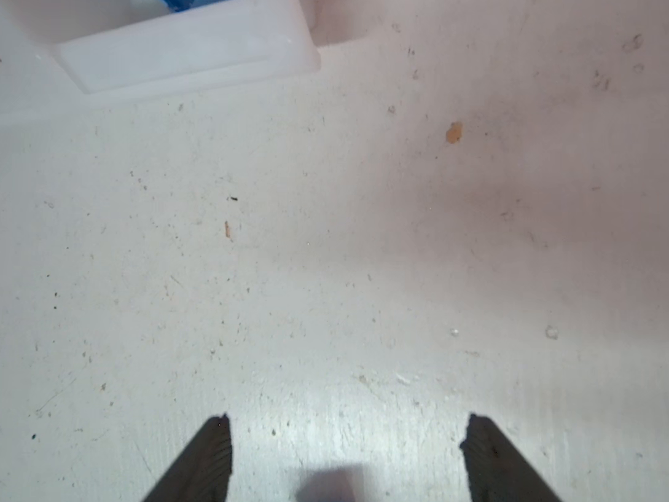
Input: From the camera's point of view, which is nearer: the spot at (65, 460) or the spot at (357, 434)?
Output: spot at (357, 434)
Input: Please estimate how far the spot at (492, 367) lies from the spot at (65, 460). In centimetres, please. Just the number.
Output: 23.9
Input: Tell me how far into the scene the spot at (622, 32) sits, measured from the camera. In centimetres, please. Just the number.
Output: 13.2
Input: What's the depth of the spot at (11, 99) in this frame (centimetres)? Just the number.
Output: 18.5
